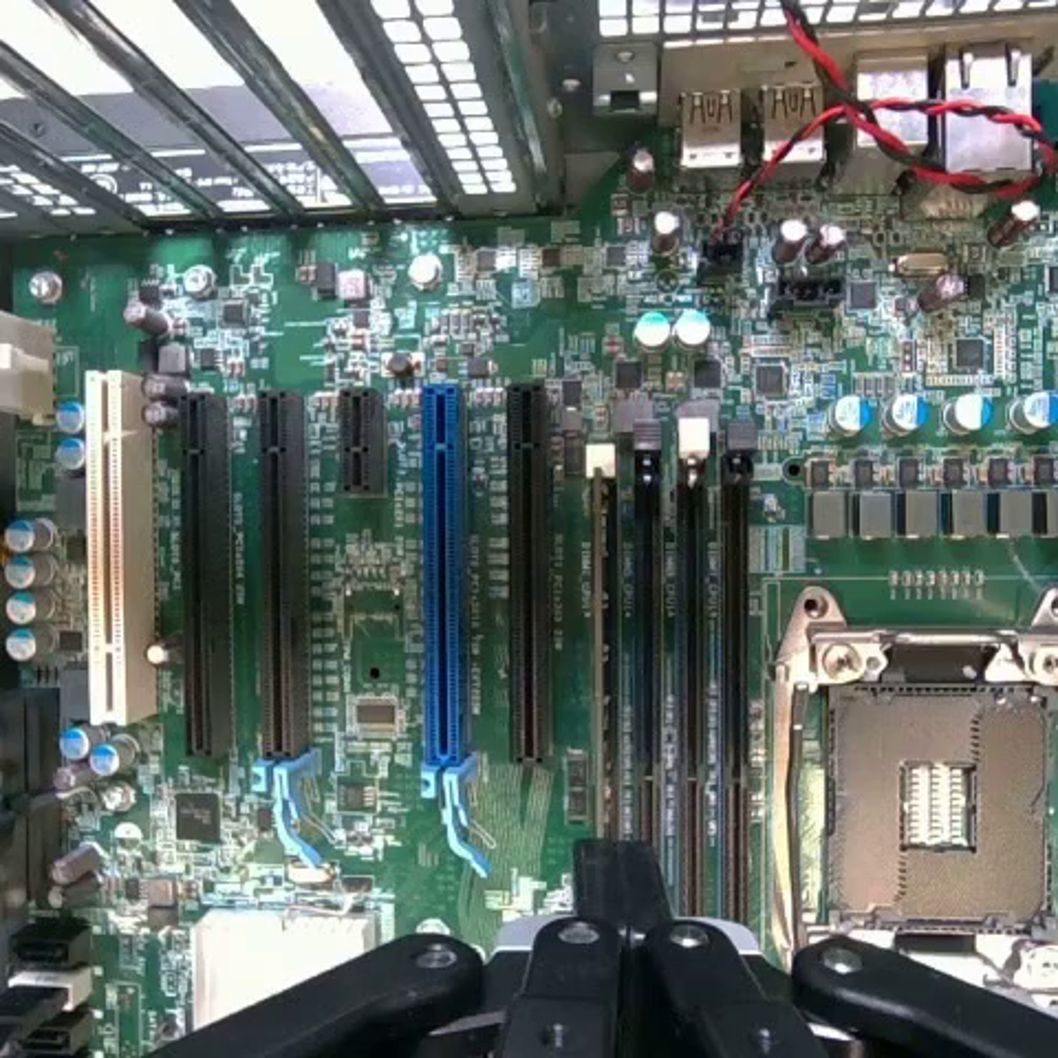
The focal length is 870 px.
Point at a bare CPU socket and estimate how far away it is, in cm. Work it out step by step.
Position in the image: (937, 805)
Opposite edges: (937, 688), (937, 922)
Size in the image = 922 - 688 = 234 px
Physical size ≈ 5.5 cm
Depth = focal length · physical size / size in the image = 870 · 5.5 / 234 = 20.4 cm
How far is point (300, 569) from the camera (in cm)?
21.7
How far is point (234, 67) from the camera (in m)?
0.145
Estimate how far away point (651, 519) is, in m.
0.205
